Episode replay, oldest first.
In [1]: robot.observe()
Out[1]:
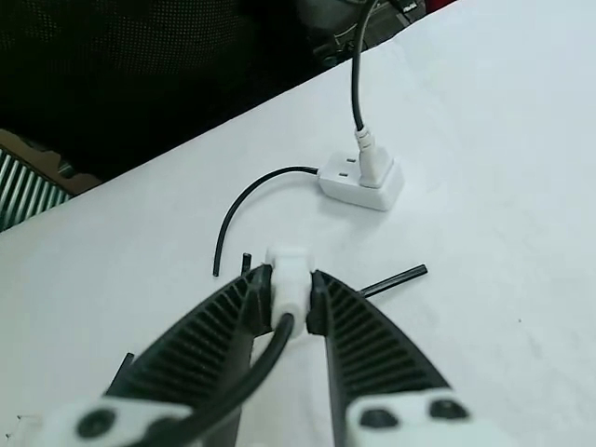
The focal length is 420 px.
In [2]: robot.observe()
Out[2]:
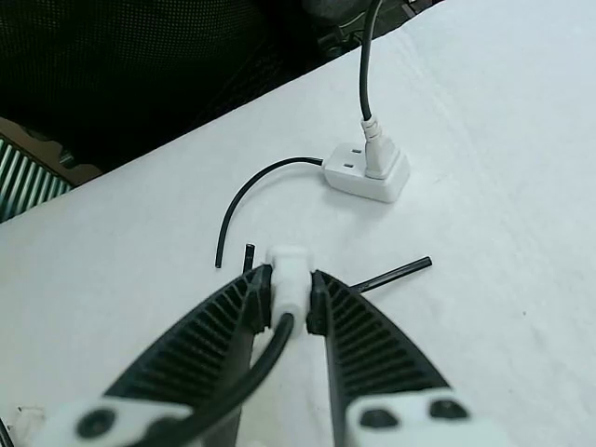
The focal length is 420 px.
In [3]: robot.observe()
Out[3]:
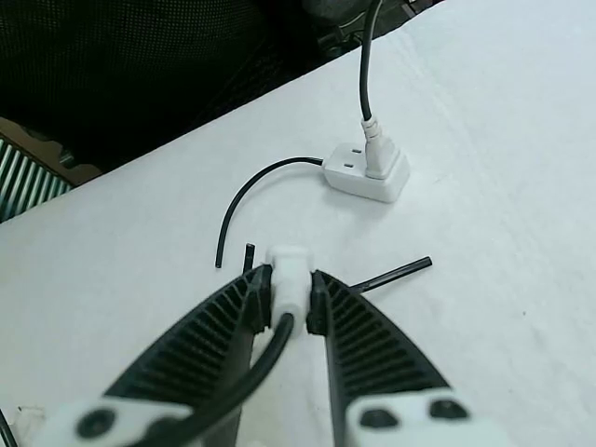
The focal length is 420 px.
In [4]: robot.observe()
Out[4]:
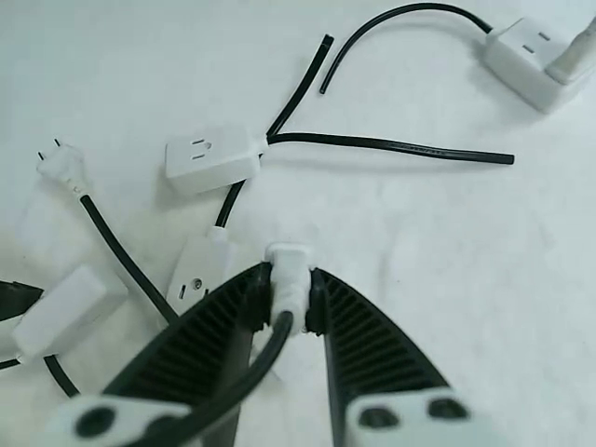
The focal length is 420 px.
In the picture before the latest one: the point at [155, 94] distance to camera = 52.5 cm
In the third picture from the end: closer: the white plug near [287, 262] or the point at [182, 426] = the point at [182, 426]
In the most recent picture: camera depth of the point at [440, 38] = 25.6 cm
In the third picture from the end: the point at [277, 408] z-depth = 22.5 cm
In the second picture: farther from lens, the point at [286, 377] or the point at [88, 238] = the point at [88, 238]
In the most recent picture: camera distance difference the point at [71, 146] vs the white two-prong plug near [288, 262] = 13.6 cm
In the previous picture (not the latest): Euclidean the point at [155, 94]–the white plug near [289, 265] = 45.4 cm
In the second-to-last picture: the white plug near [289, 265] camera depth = 13.9 cm
